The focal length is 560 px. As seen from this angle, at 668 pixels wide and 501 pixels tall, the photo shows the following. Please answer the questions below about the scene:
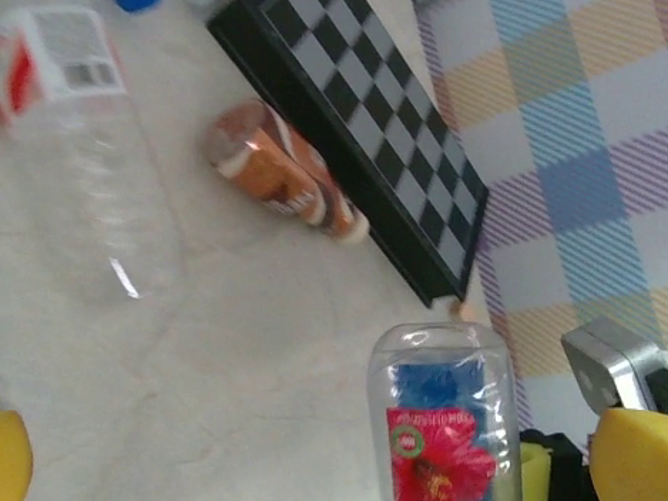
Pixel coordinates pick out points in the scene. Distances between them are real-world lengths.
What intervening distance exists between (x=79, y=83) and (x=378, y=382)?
0.20 metres

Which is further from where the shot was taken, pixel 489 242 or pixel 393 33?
pixel 489 242

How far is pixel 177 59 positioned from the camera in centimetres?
40.7

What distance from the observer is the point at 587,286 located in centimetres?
71.2

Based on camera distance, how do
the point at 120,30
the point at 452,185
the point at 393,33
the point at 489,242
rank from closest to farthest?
the point at 120,30, the point at 452,185, the point at 393,33, the point at 489,242

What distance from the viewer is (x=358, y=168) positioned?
1.624 ft

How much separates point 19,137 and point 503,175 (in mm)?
625

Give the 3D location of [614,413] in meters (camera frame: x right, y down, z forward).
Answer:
(0.044, 0.026, 0.091)

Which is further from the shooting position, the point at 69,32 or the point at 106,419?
the point at 106,419

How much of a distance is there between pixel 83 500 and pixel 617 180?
25.65 inches

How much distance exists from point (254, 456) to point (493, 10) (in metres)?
0.66

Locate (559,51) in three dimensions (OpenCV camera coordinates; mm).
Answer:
(285, -253, 713)

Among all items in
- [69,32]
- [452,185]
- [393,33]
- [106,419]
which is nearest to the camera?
[69,32]

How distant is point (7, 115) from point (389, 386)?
234mm

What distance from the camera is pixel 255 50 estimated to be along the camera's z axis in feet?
1.45

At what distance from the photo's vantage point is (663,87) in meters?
0.65

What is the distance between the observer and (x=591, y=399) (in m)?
0.26

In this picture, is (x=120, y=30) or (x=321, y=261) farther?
(x=321, y=261)

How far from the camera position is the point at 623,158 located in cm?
67.8

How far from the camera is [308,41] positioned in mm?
468

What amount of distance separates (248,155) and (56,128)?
0.420 feet

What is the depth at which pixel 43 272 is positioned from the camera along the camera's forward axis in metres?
0.30

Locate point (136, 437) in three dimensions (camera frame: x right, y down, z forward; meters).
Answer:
(-0.115, 0.108, 0.321)
